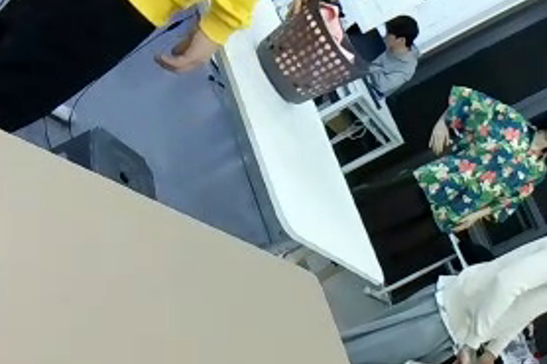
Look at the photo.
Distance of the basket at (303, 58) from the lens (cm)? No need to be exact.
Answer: 166 centimeters
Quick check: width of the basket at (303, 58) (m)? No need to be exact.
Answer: 0.18 meters
